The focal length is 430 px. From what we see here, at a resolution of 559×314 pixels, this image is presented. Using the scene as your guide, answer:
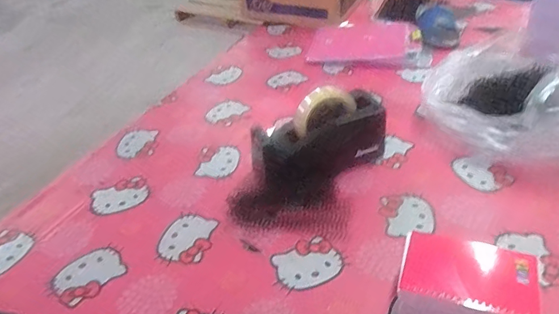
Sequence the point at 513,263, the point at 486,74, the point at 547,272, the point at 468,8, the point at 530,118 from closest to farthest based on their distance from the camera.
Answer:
the point at 513,263 < the point at 547,272 < the point at 530,118 < the point at 486,74 < the point at 468,8

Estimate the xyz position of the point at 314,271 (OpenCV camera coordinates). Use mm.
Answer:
(45, 142, 536)

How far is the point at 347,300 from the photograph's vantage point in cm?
50.0

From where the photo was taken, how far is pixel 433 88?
0.711 meters

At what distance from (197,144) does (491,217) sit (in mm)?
486

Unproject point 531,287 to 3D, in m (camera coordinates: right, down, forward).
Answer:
(0.250, 0.130, 0.409)

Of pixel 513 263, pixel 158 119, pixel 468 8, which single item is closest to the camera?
pixel 513 263

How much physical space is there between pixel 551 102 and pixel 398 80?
1.129 feet

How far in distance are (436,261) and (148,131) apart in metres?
0.569

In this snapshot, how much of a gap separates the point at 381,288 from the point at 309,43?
0.687m

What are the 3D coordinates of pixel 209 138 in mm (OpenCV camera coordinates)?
(-123, -33, 778)

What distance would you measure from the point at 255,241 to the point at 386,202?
0.194m

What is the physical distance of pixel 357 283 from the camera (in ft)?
1.692

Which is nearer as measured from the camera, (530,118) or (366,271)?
(366,271)

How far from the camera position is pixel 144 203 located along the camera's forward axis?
678 millimetres

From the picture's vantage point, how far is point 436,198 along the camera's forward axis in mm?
605

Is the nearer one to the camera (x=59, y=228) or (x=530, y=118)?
(x=530, y=118)

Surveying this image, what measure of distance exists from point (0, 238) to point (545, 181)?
785 millimetres

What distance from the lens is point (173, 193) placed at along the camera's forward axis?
0.683 metres

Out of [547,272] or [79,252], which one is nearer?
[547,272]

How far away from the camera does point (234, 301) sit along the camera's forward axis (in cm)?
51.8

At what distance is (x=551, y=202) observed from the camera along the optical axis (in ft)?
1.867

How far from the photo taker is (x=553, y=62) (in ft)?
2.219
